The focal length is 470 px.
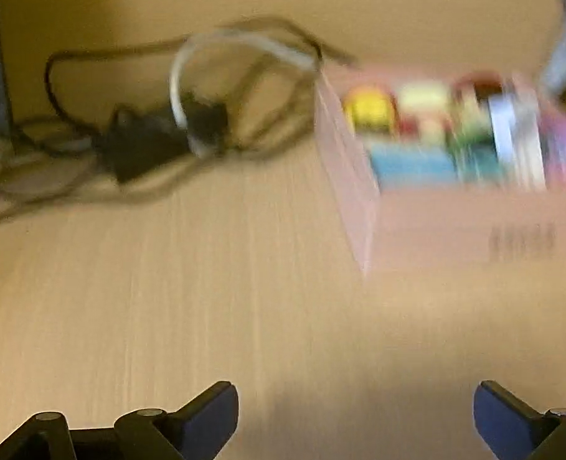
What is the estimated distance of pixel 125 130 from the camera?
1.204ft

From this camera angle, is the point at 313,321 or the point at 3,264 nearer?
the point at 313,321

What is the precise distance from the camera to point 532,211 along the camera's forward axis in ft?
0.772

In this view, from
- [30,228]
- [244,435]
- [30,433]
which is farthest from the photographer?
[30,228]

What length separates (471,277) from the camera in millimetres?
263

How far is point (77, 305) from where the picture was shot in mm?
269

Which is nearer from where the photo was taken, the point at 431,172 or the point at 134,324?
the point at 134,324

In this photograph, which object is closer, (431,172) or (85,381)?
(85,381)

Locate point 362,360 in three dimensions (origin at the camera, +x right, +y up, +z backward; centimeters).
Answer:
(4.0, -6.7, -22.9)

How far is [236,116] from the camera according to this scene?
44.5cm

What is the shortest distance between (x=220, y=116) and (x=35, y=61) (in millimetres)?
198

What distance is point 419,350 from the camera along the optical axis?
232mm

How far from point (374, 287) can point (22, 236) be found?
0.890ft

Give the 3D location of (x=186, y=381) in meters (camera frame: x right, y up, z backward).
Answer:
(-0.051, -0.076, -0.226)

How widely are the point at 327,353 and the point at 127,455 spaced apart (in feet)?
0.548

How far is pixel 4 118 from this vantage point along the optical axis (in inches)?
10.59

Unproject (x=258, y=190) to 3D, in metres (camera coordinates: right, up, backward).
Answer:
(-0.019, 0.030, -0.353)

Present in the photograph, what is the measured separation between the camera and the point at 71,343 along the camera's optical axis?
0.810 feet

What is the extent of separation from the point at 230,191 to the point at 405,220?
0.160 meters

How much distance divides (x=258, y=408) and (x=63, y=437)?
143 millimetres

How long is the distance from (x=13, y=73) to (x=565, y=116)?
1.678 feet

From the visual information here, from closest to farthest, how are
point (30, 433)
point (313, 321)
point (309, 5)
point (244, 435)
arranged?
point (30, 433)
point (244, 435)
point (313, 321)
point (309, 5)

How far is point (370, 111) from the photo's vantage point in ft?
1.111
